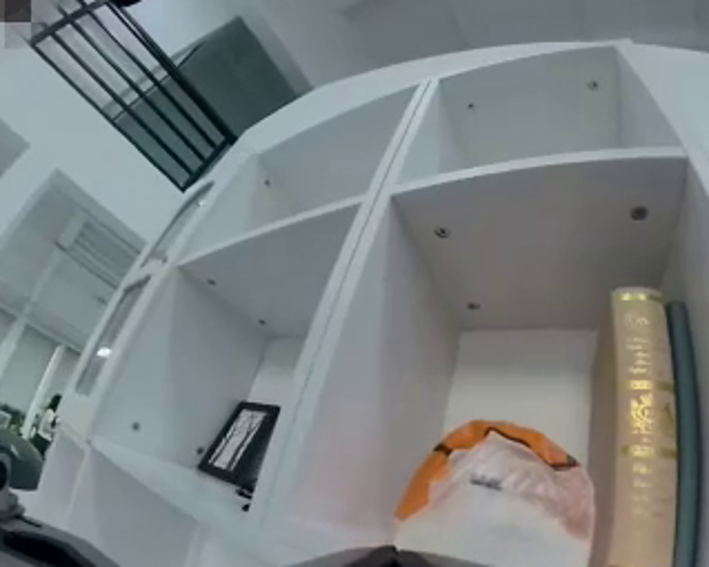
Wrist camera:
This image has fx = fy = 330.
**Question:** As seen in the photo, which lies farther from the camera: the point at (576, 479) or the point at (150, 150)?
**Answer:** The point at (150, 150)

**Question:** Where along the depth axis is the point at (232, 243), counting from the camera in centimetres? No need to be exact.
**Answer:** 48 cm

**Question:** Along the viewing direction, how far away is the point at (154, 223) in centimetres? No need to be exact.
**Answer:** 205 cm

